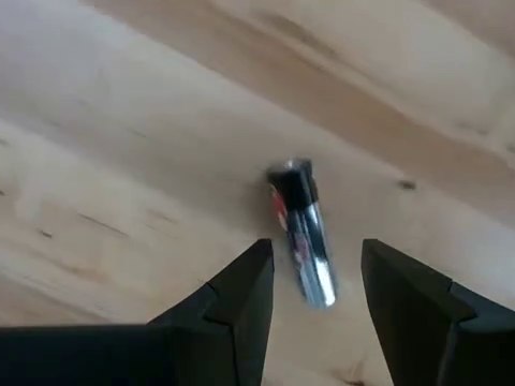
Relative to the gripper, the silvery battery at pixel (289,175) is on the left.
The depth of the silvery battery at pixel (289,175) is 11.0 centimeters.
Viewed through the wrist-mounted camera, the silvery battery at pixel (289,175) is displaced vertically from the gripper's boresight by 2.2 centimeters up.
